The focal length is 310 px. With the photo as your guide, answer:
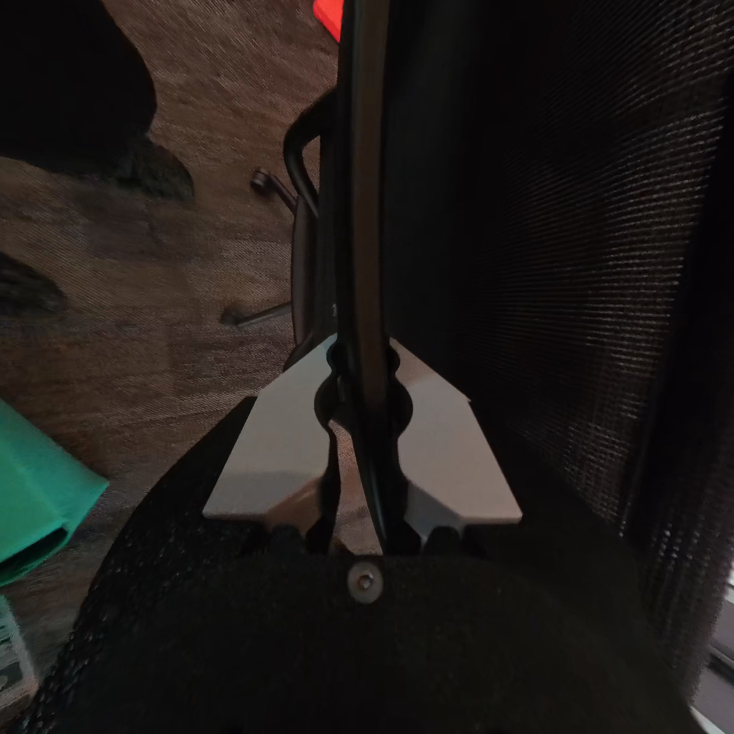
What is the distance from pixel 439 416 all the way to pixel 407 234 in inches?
5.64

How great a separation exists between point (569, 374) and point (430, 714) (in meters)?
0.09

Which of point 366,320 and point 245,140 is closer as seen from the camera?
point 366,320

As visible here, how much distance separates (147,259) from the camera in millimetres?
795

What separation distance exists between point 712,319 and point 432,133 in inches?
6.25

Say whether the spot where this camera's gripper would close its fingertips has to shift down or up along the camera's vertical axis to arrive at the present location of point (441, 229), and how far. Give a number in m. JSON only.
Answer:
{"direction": "up", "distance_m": 0.061}

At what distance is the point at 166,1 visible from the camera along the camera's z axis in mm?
715

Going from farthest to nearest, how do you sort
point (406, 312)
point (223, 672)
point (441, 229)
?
point (406, 312), point (441, 229), point (223, 672)

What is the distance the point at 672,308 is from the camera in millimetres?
74

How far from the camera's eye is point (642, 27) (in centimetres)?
7.4

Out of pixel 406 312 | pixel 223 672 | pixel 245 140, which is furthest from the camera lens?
pixel 245 140

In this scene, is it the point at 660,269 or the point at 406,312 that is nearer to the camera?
the point at 660,269

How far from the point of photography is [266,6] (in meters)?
0.80

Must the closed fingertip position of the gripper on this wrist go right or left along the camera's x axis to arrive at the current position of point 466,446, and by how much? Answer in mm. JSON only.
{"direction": "right", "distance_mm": 26}

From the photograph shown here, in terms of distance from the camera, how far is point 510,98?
0.11 meters

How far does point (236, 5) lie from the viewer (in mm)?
773

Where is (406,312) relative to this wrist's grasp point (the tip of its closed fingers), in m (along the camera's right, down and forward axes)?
(0.025, -0.020, 0.043)

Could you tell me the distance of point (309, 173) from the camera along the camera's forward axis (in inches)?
36.93

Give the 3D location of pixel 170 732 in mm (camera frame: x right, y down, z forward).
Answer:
(-23, 43, 36)

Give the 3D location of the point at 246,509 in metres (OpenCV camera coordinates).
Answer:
(-0.025, 0.030, 0.064)

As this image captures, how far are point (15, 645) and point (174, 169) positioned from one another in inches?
40.49

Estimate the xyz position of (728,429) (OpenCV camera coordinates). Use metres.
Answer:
(0.078, 0.013, 0.066)

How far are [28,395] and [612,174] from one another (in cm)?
111.2

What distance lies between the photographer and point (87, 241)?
737mm

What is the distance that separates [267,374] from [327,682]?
1.00m

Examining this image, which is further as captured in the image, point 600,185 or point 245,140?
point 245,140

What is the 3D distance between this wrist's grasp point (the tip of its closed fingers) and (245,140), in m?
0.97
